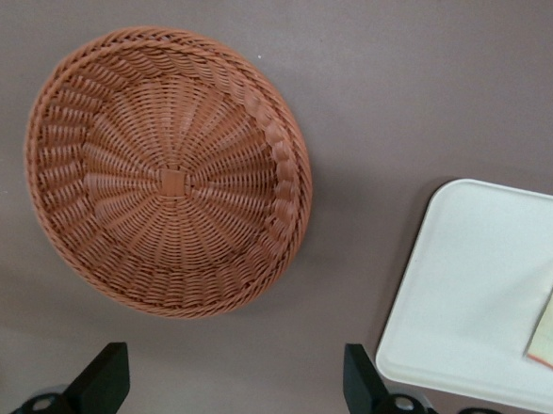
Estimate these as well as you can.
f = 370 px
Quick check: fingertips to the basket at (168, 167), along the approach axis, how far?
24.7cm
Which way must you shift to be aligned with the basket: left or right?
left
